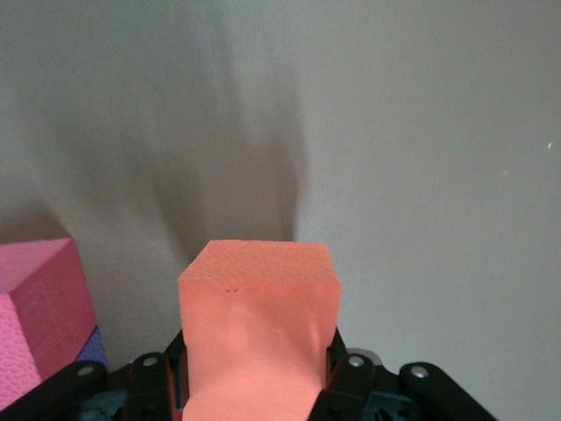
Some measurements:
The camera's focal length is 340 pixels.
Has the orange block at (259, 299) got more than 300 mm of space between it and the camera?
no

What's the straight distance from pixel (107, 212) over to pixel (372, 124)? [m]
around 0.163 m

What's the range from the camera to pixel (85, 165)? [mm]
around 185 mm

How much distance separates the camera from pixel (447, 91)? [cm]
around 20.1 cm

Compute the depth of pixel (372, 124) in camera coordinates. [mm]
around 201 mm

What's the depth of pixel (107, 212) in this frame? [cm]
around 19.5 cm

